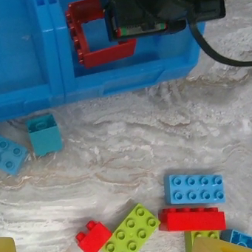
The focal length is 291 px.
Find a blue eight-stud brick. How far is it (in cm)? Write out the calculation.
Location: (196, 188)
Opposite edges: (164, 189), (224, 189)
Size in pixels = 224 - 164 = 60 px
Physical size ≈ 6.7 cm
Depth = focal length × physical size / size in pixels = 291 × 6.7 / 60 = 32.5 cm
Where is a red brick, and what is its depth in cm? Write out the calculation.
Location: (192, 219)
Opposite edges: (160, 219), (225, 219)
Size in pixels = 225 - 160 = 65 px
Physical size ≈ 6.9 cm
Depth = focal length × physical size / size in pixels = 291 × 6.9 / 65 = 30.9 cm
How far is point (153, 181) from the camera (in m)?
0.338
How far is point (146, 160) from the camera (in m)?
0.344
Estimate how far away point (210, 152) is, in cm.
35.6
